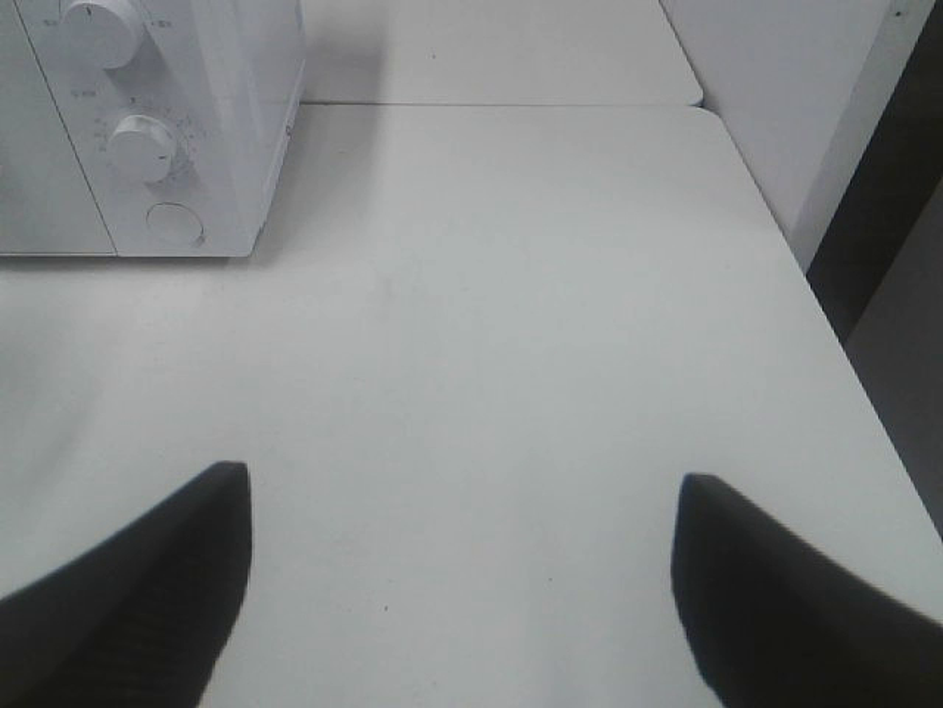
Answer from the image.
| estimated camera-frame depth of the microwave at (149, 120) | 43.2 cm |
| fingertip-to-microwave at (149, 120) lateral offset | Left 18.5 cm |
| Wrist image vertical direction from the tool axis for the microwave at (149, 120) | Up |
